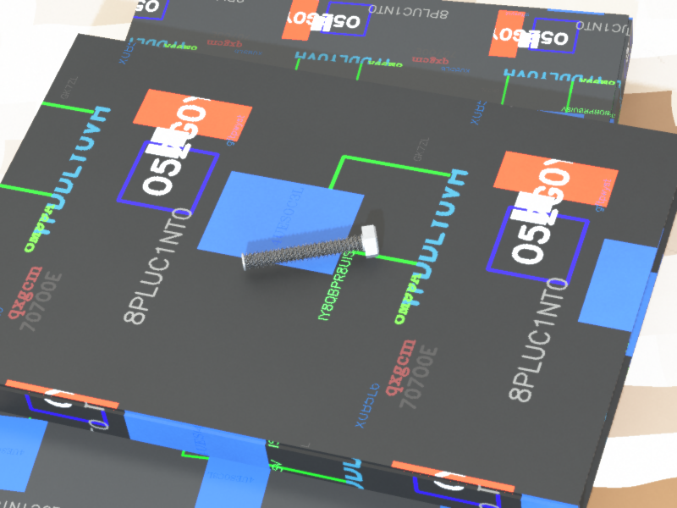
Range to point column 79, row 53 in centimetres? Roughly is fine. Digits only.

72

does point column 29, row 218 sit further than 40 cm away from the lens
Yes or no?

yes

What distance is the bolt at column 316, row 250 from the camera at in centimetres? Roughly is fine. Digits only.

66

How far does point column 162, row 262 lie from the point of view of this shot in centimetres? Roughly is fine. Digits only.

67

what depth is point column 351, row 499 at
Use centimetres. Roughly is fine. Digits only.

63

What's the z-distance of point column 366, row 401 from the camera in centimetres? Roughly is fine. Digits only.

63

